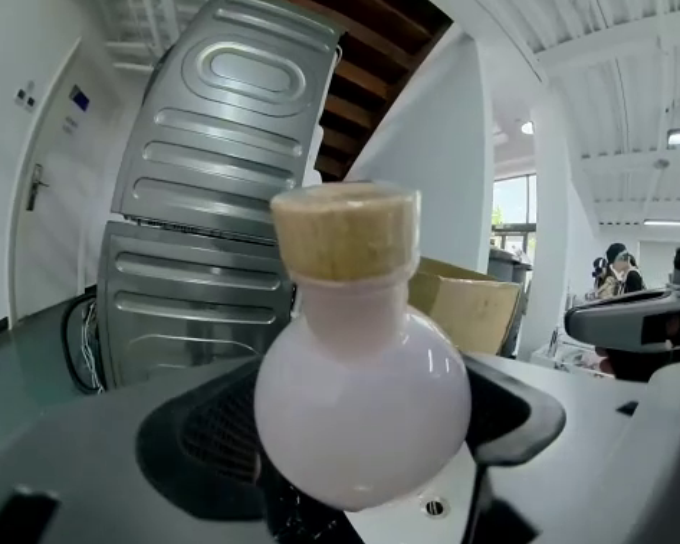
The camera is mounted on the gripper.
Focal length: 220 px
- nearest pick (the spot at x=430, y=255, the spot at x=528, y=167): spot at x=430, y=255
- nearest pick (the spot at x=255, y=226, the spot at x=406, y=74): spot at x=255, y=226
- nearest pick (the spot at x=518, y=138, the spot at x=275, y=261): spot at x=275, y=261
